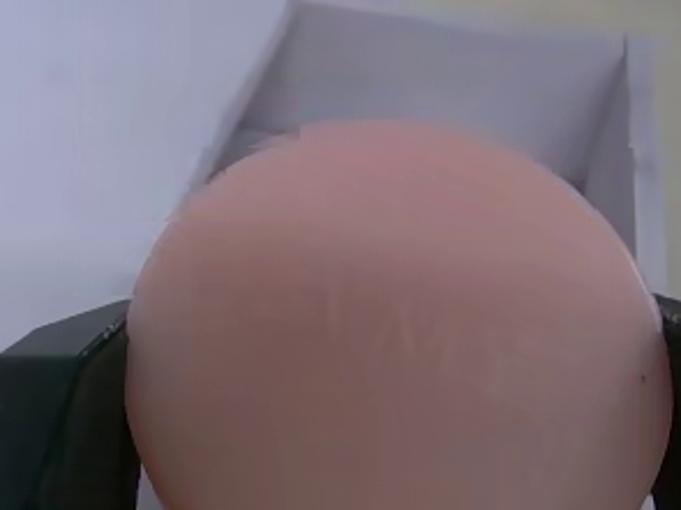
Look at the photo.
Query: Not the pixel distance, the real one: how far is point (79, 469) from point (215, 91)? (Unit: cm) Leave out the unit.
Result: 12.0
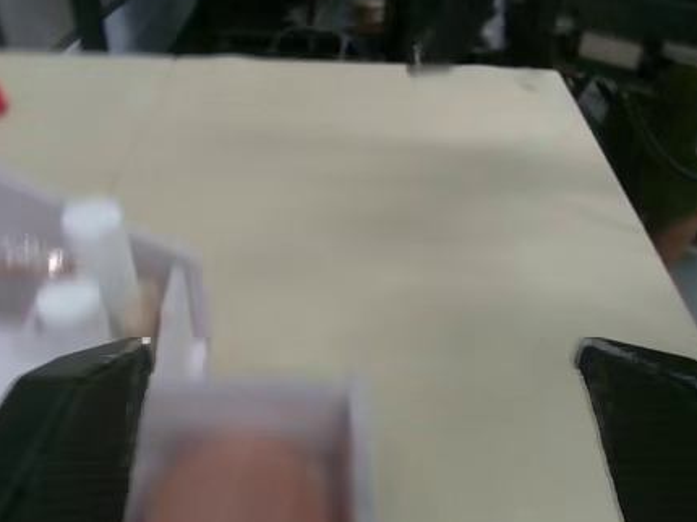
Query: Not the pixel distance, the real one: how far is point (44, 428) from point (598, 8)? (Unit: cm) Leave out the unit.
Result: 21.8
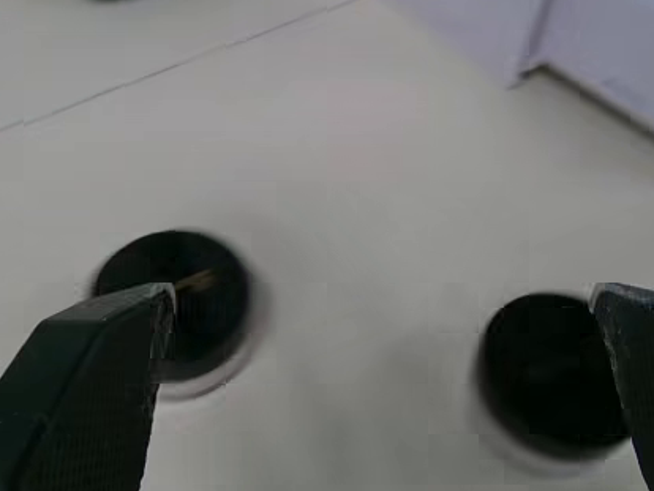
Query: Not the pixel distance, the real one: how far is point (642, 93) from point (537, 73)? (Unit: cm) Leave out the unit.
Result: 6.6
